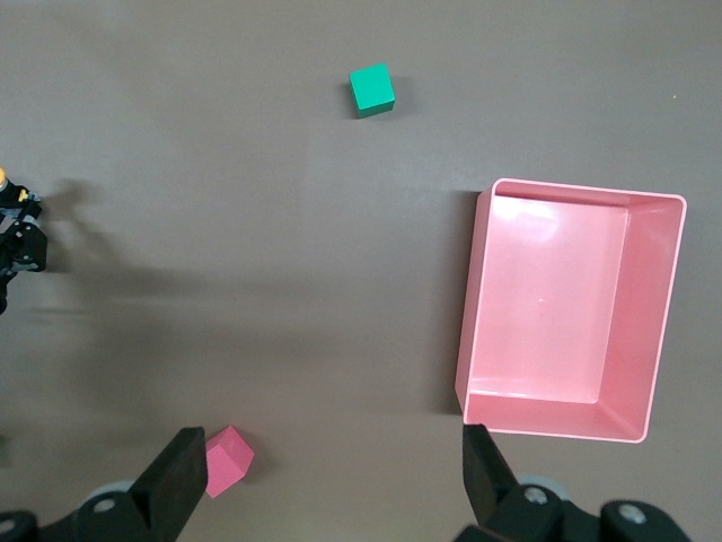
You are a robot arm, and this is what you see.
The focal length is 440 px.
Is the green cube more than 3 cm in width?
Yes.

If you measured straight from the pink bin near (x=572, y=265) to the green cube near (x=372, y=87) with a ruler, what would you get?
38.0 cm.

